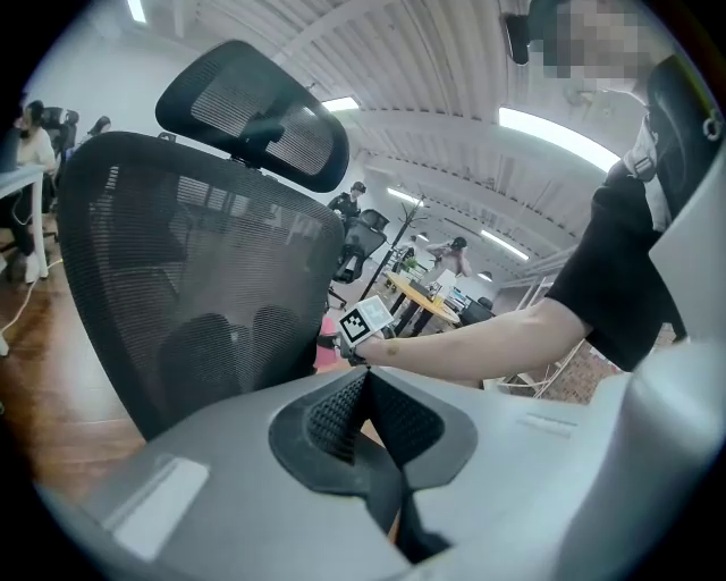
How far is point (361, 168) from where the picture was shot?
4.11 metres

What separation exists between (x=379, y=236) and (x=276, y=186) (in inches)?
64.41

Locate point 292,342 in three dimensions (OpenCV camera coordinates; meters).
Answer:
(-0.172, 0.131, 0.375)

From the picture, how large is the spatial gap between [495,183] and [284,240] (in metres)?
3.63

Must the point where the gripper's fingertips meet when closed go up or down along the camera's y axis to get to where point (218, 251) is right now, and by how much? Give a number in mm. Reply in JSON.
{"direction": "up", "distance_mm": 108}

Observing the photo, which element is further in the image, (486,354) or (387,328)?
(387,328)

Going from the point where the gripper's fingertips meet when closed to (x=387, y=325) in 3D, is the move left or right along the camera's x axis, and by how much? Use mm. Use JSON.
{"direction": "right", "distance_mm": 35}

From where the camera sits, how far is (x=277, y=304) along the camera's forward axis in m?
0.33

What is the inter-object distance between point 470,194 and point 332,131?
11.823 feet

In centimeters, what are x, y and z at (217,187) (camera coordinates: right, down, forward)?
(-22.3, -14.9, 18.8)

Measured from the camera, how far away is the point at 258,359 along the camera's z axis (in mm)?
300

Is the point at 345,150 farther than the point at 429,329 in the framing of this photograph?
No

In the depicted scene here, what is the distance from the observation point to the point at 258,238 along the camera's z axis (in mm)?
270

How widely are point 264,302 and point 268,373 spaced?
0.541ft

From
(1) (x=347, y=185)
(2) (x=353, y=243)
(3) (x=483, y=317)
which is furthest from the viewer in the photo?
(1) (x=347, y=185)

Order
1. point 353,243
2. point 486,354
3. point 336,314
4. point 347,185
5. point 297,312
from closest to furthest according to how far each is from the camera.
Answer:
point 486,354
point 297,312
point 353,243
point 336,314
point 347,185

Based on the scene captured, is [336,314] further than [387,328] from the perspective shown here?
Yes

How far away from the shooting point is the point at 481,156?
193.9cm

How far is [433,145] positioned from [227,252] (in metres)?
3.55

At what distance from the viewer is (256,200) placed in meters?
0.25

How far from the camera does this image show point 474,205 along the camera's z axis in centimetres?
335.2

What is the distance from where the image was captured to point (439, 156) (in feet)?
8.48

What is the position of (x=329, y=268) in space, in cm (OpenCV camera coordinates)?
(-9.5, -4.9, 44.7)

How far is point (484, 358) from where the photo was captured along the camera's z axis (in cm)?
23.4

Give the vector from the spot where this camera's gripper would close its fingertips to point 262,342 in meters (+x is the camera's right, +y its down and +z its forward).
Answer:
(-0.215, 0.059, 0.196)

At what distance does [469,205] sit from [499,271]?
2164mm

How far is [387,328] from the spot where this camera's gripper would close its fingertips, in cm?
22.0
